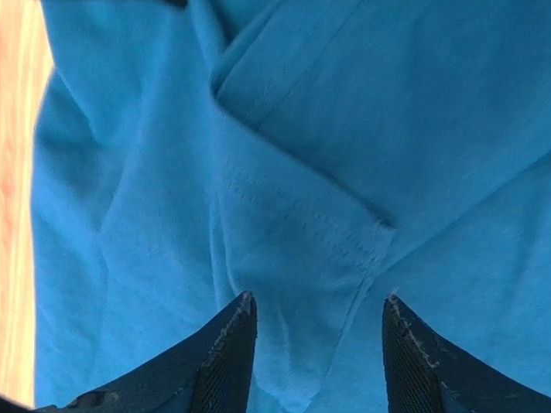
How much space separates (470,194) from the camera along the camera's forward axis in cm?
15.7

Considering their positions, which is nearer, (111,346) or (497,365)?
(497,365)

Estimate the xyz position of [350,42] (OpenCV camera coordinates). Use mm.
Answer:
(24, -51, 160)

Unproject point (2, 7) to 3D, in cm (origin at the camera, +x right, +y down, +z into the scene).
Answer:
(-11.4, -8.3, 22.6)

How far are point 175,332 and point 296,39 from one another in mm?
137

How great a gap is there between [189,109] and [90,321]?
11.7cm

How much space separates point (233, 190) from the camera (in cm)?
17.7

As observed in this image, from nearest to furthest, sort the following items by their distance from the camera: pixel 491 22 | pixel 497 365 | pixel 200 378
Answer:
pixel 200 378, pixel 491 22, pixel 497 365

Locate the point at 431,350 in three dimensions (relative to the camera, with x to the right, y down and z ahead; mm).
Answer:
(31, 28, 94)

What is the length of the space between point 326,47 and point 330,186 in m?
0.044

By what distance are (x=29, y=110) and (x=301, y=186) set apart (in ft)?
0.454

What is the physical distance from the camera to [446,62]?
0.152m

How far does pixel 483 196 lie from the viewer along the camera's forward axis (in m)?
0.156

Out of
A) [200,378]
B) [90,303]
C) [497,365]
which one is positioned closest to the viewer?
[200,378]

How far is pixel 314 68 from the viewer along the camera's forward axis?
0.165m

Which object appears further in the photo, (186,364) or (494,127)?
(494,127)

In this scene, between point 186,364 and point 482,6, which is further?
point 482,6

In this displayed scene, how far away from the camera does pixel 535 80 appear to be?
0.465 ft

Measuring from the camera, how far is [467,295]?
0.169 metres

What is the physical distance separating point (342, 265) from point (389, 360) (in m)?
0.060

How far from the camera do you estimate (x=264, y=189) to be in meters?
0.174

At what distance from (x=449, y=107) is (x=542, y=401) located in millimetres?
103

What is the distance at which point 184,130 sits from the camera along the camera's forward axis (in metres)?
0.196
